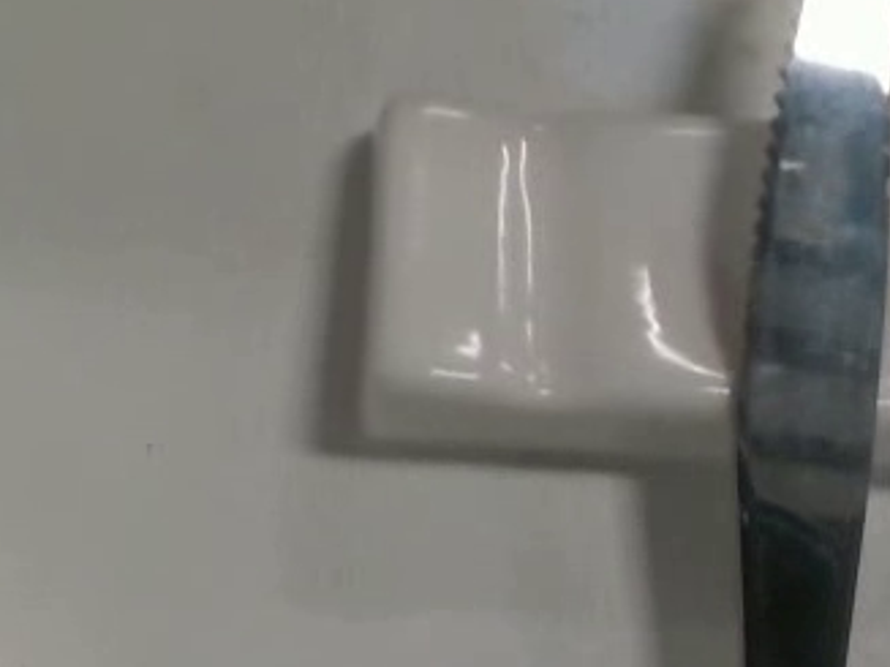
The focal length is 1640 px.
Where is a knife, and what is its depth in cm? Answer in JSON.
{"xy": [820, 270], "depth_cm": 20.6}
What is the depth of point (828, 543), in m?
0.21
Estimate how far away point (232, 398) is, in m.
0.22
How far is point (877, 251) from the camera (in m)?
0.21
